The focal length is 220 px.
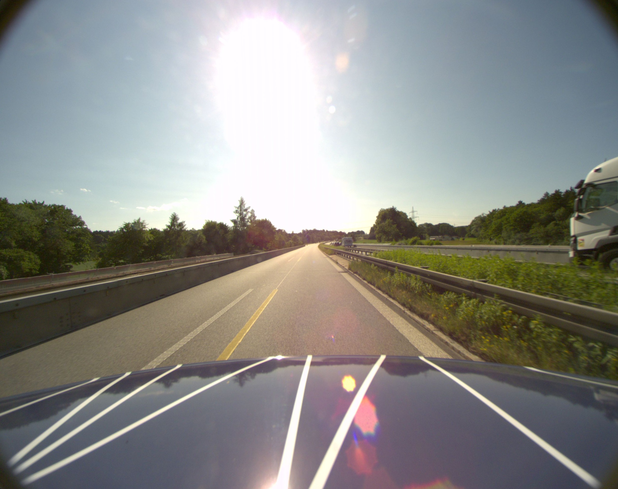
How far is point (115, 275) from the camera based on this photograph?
12510 millimetres

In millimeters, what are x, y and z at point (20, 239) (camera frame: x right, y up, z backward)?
(-64235, 1626, -48093)

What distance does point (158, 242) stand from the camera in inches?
1615

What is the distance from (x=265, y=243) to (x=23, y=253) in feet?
158

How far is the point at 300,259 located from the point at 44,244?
71.3 m

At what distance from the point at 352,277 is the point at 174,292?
7183mm

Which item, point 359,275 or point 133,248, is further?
point 133,248

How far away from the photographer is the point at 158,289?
6535 mm

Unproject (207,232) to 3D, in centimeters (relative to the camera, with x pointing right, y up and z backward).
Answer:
(-2973, 419, -6296)

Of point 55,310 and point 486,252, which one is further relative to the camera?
point 486,252

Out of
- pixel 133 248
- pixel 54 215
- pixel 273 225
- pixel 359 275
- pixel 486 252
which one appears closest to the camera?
pixel 359 275

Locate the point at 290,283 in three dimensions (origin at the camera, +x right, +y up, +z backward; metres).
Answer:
(-0.84, -1.54, -9.13)

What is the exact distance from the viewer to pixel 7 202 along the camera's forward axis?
48.2 m

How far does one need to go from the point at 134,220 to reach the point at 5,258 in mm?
30098

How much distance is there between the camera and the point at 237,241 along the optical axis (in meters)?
39.5

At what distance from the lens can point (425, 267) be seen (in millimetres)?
6197

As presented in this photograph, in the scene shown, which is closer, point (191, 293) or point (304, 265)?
point (191, 293)

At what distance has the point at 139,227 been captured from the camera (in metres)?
36.3

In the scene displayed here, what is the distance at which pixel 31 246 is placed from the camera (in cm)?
4934

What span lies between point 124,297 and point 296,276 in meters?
6.86

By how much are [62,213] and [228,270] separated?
7713 centimetres

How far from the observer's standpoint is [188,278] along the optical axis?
320 inches

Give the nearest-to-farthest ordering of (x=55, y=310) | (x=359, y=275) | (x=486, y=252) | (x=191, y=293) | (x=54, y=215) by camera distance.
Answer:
1. (x=55, y=310)
2. (x=191, y=293)
3. (x=359, y=275)
4. (x=486, y=252)
5. (x=54, y=215)
